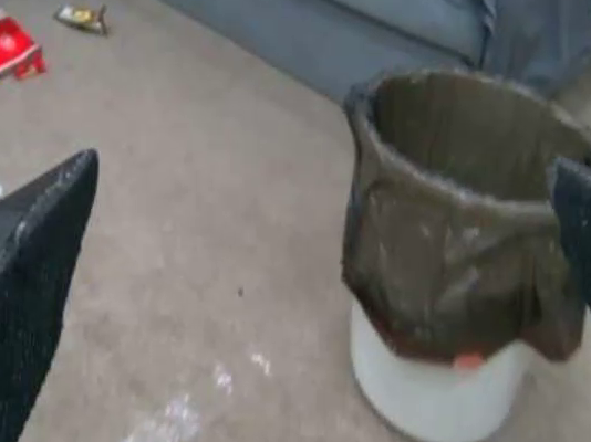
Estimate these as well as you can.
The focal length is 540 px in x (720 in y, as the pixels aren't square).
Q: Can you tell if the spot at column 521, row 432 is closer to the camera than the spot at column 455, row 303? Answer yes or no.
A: no
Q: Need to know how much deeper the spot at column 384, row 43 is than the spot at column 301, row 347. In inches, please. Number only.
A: 14.0
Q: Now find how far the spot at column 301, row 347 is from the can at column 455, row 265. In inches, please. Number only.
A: 9.7
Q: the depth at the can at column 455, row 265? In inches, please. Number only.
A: 18.9
